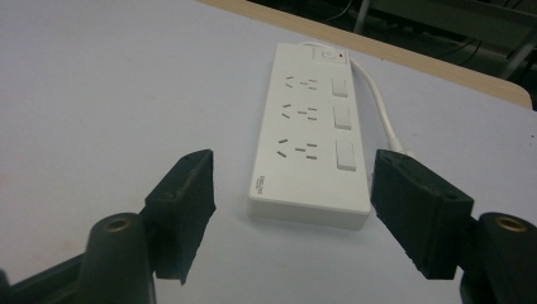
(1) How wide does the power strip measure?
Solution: 0.083 m
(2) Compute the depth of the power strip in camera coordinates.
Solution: 0.232 m
